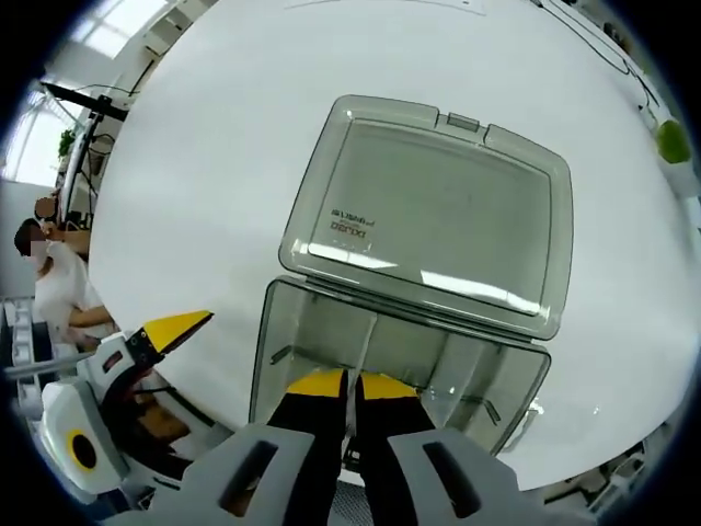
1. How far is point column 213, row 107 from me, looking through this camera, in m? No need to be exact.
0.18 m
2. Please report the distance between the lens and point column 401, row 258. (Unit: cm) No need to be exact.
12 cm
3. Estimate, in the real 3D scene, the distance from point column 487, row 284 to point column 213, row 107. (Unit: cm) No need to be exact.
31 cm
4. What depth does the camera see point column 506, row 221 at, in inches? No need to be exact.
4 in
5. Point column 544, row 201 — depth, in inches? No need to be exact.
4 in
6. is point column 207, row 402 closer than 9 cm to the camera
no
